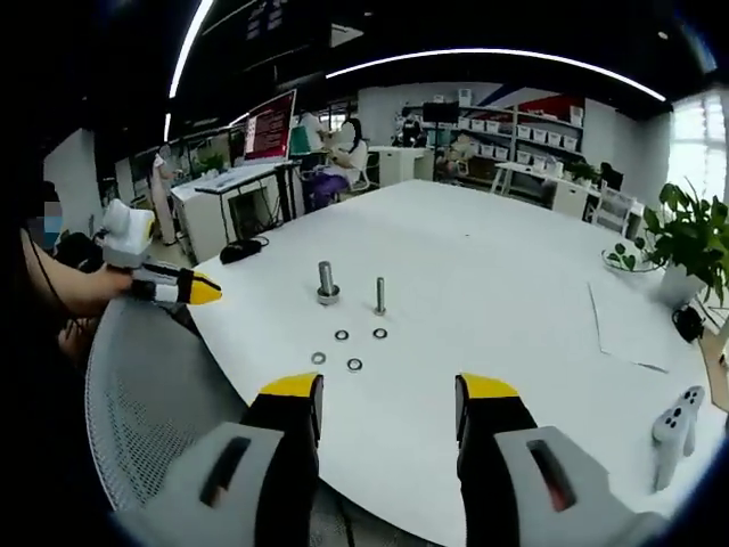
Which has the larger distance to the camera, the point at (210, 152) or the point at (582, 275)? Answer: point at (210, 152)
Which has the larger distance to the camera, the point at (174, 241) or the point at (558, 406)? Answer: point at (174, 241)
Which has the larger distance to the camera, the point at (320, 328) or the point at (526, 133)? Answer: point at (526, 133)
